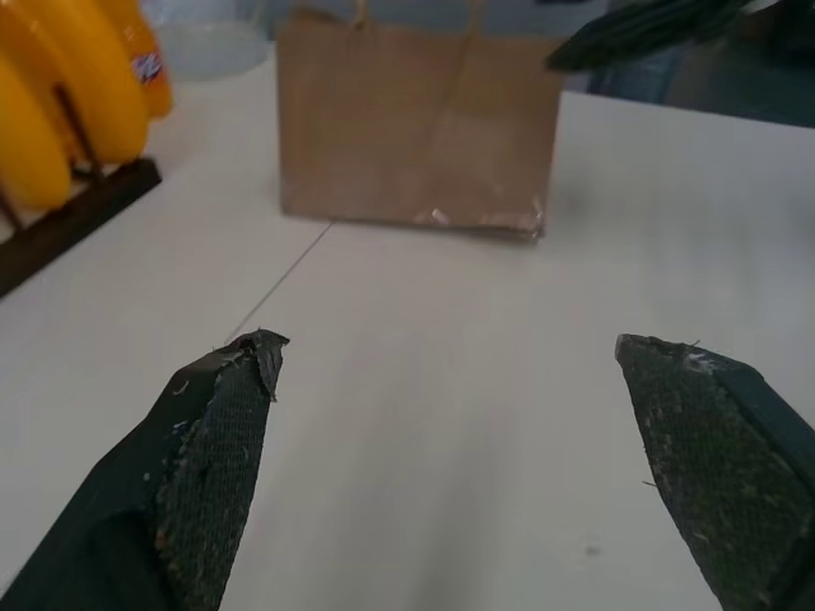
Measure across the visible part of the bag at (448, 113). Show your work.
Real size ≈ 19.6 cm
Opposite edges: (279, 98), (556, 124)
Size in pixels = √((556 - 279)² + (124 - 98)²) = 278 px
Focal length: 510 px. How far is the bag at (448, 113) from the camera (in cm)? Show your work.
Depth = focal length × real size / size in pixels = 510 × 19.6 / 278 = 36.0 cm
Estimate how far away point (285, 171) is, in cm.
37.7
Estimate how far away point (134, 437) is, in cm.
6.5
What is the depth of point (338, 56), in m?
0.345
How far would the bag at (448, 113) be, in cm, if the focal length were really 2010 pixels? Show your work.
Depth = focal length × real size / size in pixels = 2010 × 19.6 / 278 = 141.7 cm
